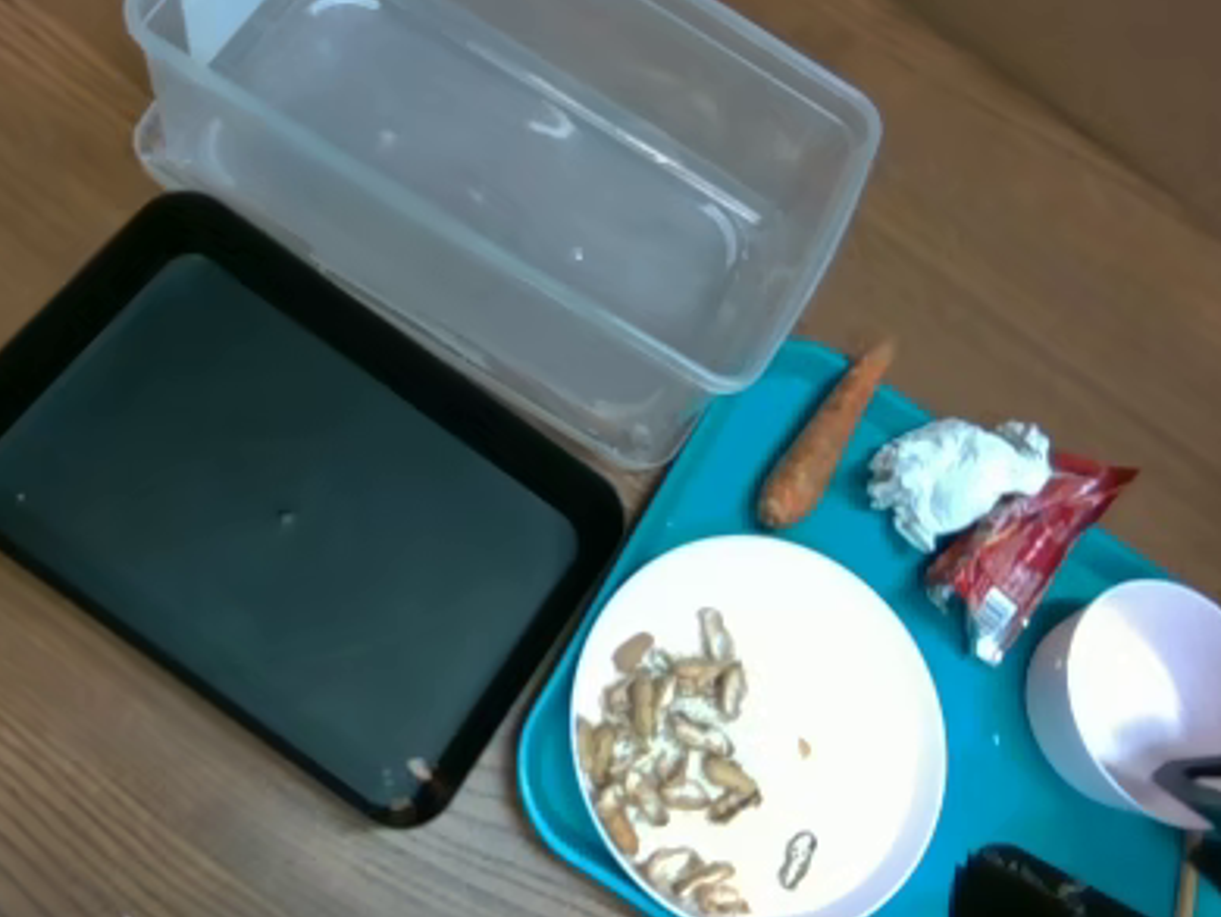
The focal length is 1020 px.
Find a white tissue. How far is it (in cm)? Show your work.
Pixel: (950, 464)
Endpoints: (885, 510), (1033, 429)
Size in pixels = √((1033 − 885)² + (510 − 429)²) = 169 px
True size ≈ 8.8 cm
Depth = focal length × true size / size in pixels = 1020 × 8.8 / 169 = 53.1 cm
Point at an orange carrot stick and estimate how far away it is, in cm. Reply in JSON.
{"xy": [803, 471], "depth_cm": 50.8}
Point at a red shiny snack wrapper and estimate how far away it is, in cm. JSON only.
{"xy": [1000, 564], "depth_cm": 51.5}
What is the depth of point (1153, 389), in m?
0.603
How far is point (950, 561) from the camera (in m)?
0.514
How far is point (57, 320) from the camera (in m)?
0.469
